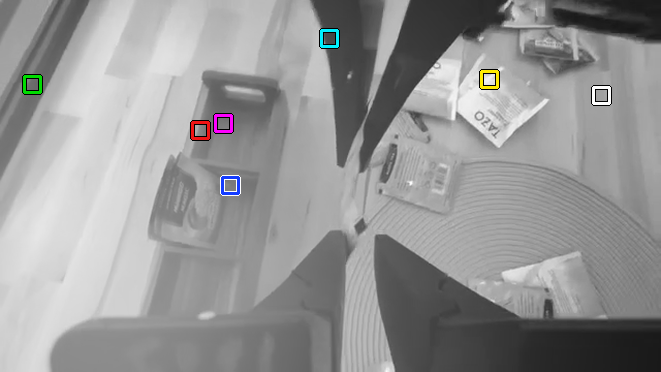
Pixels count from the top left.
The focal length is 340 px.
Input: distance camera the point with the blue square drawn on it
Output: About 32.8 centimeters.
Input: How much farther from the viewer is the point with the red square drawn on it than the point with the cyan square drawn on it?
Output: About 18.7 centimeters.
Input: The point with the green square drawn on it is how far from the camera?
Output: About 34.6 centimeters.
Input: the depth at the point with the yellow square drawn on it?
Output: About 37.4 centimeters.
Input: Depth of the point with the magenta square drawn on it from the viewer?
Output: About 34.7 centimeters.
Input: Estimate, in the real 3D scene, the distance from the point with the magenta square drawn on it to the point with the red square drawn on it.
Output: About 4.2 centimeters.
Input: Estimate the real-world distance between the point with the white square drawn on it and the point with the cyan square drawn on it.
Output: About 40.8 centimeters.
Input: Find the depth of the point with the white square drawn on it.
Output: About 38.2 centimeters.
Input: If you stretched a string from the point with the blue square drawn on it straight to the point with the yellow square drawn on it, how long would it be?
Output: About 30.4 centimeters.
